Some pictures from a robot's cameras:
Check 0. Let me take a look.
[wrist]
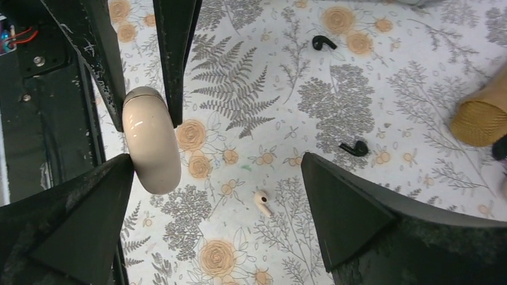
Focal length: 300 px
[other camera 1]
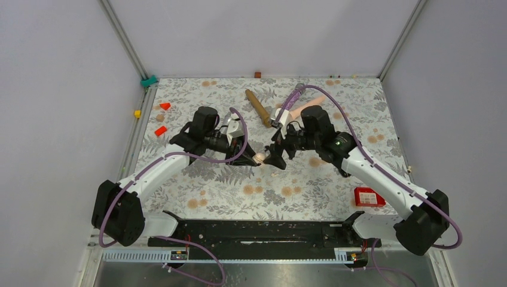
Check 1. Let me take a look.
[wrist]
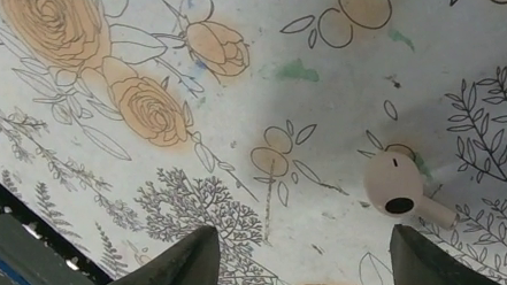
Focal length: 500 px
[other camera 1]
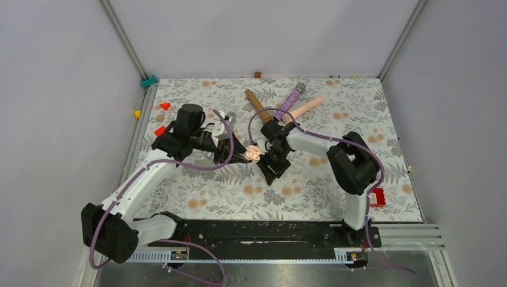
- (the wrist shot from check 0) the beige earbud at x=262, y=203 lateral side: right
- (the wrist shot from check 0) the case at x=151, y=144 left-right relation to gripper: left
